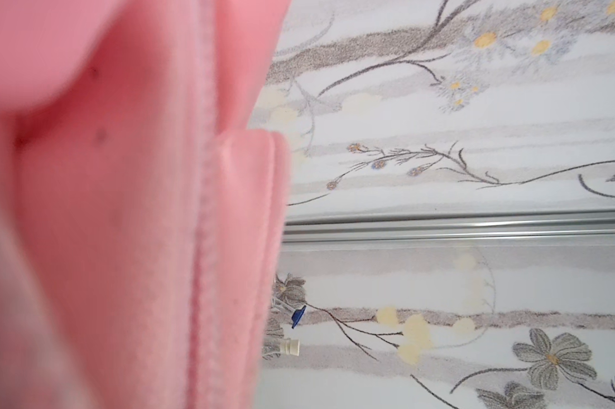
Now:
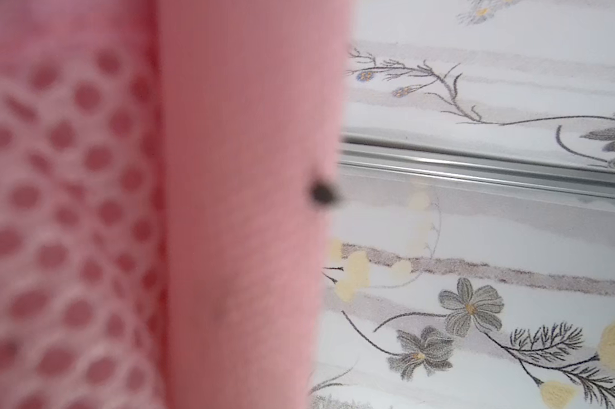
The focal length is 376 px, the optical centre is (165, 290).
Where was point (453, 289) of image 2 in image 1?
[527, 341]
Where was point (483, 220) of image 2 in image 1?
[538, 271]
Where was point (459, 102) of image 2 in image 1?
[471, 171]
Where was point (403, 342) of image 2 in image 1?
[487, 402]
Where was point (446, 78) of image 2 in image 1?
[451, 154]
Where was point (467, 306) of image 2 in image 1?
[548, 356]
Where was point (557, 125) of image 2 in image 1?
[576, 175]
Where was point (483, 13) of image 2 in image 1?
[459, 102]
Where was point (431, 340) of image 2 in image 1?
[518, 397]
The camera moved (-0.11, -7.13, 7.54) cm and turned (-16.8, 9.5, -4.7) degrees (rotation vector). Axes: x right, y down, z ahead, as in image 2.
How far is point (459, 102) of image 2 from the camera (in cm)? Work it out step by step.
Same point in image 1: (471, 171)
Lens distortion: small, but non-square pixels can throw off triangulation
Depth by eye: about 51.5 cm
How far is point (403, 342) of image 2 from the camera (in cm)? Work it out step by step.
Same point in image 1: (487, 402)
Lens distortion: small, but non-square pixels can throw off triangulation
Depth by eye: about 65.0 cm
